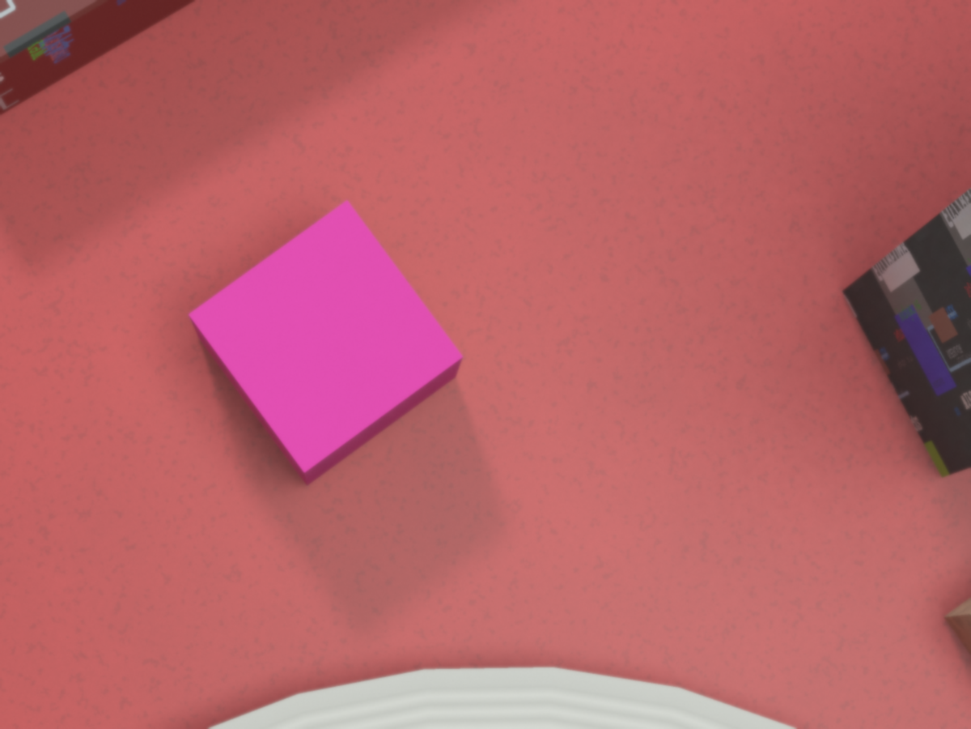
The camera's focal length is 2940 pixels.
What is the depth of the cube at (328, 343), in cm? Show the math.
Actual span: about 3.8 cm
Edge pixels: (266, 258), (388, 426)
Span in the image = sqrt((388 - 266)^2 + (426 - 258)^2) = 208 px
Distance from the camera = focal length * actual span / span in the image = 2940 * 3.8 / 208 = 53.7 cm
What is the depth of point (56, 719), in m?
0.524
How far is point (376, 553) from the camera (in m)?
0.530
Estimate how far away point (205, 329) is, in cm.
49.9
